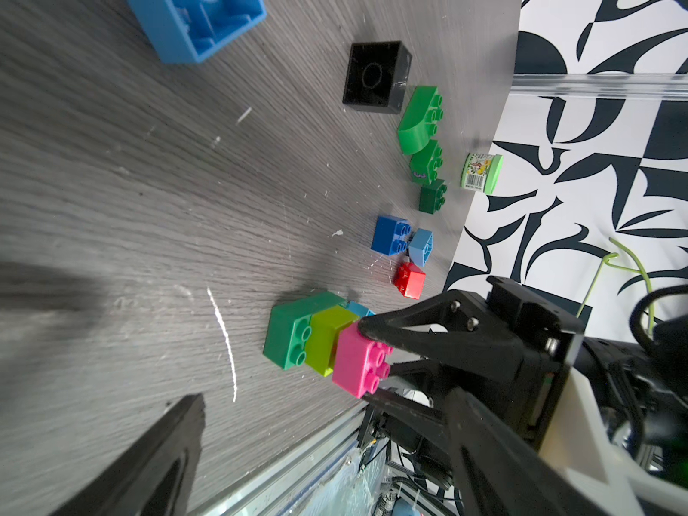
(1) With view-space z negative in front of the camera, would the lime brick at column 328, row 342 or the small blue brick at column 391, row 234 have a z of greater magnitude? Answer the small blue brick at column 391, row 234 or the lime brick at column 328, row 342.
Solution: the small blue brick
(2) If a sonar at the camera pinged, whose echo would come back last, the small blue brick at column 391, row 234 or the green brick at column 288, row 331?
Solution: the small blue brick
